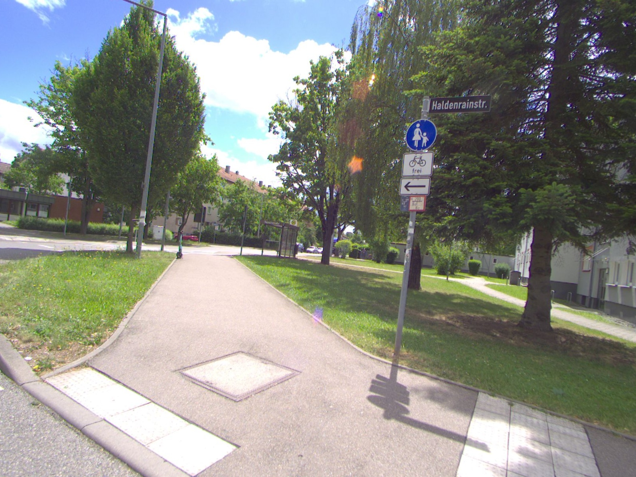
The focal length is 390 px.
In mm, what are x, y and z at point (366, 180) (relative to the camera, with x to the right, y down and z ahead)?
(2211, -2523, 17854)

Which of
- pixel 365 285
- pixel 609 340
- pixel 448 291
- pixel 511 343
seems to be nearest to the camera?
pixel 511 343

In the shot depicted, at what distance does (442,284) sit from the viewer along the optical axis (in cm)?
2482

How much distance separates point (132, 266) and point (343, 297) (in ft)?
18.7

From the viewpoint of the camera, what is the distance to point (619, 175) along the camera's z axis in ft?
25.1

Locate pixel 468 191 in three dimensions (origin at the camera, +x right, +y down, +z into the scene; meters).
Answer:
(2.86, -0.85, 7.45)

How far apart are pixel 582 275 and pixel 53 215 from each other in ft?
166

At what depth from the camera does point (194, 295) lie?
26.1ft

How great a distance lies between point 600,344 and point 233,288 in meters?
8.43

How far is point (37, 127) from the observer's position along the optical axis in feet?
114

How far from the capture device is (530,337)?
8.36m

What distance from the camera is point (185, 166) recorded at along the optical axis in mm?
16784

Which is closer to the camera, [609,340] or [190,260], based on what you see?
[609,340]

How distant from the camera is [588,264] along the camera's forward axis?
23.3 metres

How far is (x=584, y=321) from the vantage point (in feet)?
44.6

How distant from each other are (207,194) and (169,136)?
99.2 feet

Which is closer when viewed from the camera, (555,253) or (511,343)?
(511,343)

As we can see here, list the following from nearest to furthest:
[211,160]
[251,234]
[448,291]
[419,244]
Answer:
1. [419,244]
2. [448,291]
3. [211,160]
4. [251,234]

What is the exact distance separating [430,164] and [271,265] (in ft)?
49.4

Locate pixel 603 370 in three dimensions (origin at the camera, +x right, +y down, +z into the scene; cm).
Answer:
(443, 197, 600)

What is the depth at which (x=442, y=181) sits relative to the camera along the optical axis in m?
7.16

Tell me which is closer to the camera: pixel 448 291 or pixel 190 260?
pixel 190 260

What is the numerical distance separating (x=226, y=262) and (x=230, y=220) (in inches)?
1999
